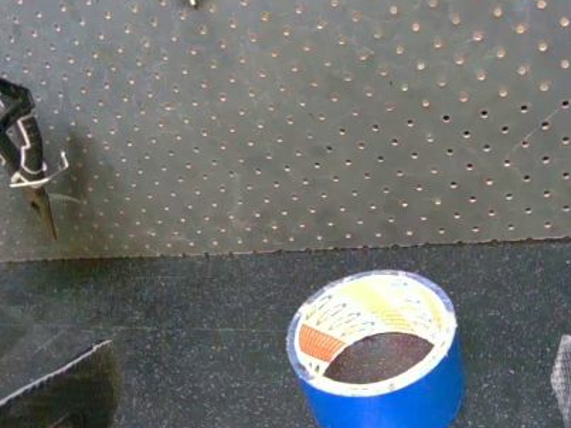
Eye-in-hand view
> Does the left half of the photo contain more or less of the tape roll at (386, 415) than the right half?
Less
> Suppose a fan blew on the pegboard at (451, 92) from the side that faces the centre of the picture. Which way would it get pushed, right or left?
Right
